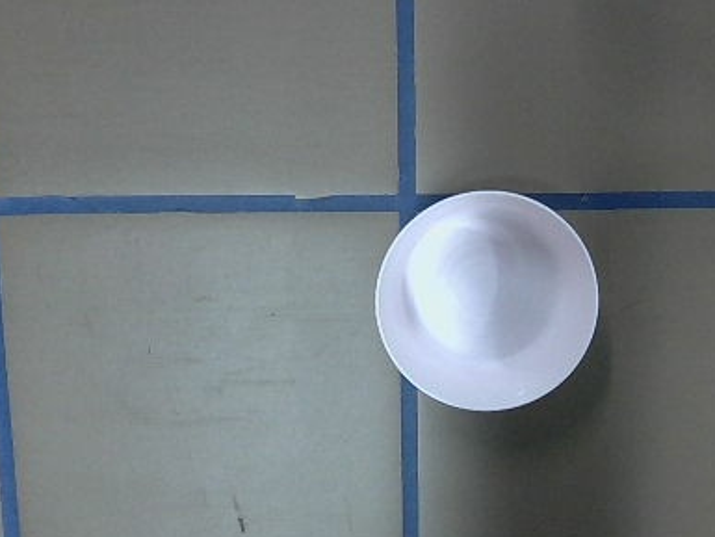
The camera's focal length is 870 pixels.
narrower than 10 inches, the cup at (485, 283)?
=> yes
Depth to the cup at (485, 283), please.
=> Close to 50.4 centimetres.
